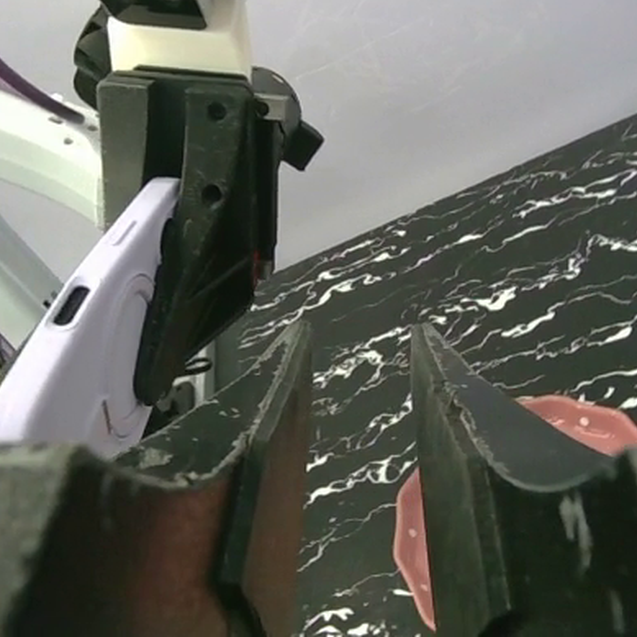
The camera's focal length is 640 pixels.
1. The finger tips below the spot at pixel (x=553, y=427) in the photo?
No.
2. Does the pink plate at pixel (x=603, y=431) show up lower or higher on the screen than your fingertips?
In the image, the pink plate at pixel (x=603, y=431) appears lower than the fingertips.
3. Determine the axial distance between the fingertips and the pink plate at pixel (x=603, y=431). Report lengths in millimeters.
118 millimeters from the fingertips.
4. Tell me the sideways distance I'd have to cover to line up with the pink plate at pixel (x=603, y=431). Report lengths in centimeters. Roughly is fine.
Looks like 17 centimeters right.
